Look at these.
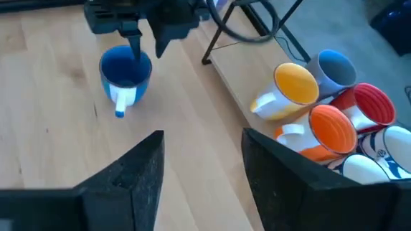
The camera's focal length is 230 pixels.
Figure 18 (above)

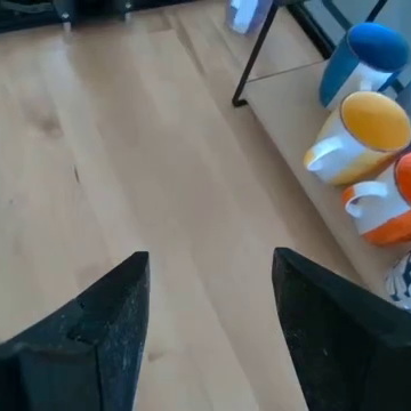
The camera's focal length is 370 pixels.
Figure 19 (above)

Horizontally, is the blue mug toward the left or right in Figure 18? left
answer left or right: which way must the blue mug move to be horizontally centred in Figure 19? left
